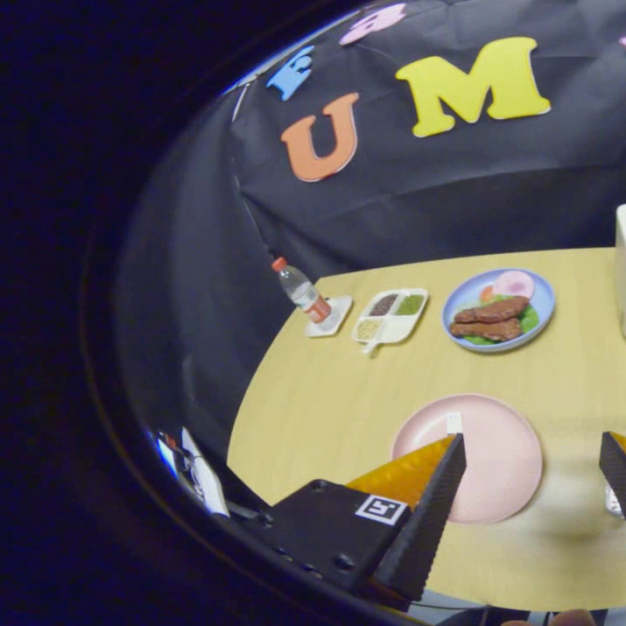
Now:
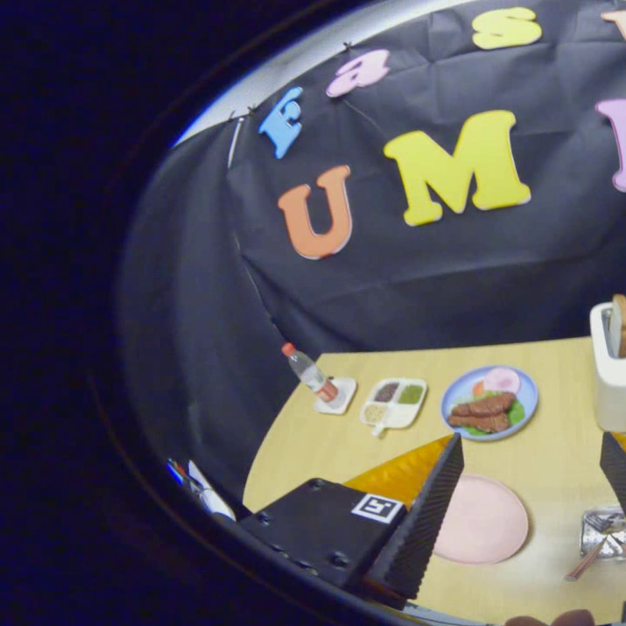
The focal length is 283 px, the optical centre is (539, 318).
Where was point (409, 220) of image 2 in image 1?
[418, 132]
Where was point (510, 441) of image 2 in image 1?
[522, 354]
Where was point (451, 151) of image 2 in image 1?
[467, 70]
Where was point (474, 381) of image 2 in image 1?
[482, 285]
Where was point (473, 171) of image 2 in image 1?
[489, 86]
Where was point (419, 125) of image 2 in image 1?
[435, 52]
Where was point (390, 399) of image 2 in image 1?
[386, 312]
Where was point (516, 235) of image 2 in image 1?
[534, 144]
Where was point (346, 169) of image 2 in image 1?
[354, 95]
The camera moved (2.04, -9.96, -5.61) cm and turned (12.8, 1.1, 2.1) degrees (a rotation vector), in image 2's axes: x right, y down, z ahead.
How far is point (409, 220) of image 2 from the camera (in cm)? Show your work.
In image 1: (418, 132)
Lens distortion: too large to triangulate
Estimated depth ≈ 66.3 cm
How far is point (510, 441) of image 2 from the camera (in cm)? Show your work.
In image 1: (522, 354)
Lens distortion: too large to triangulate
Estimated depth ≈ 47.7 cm
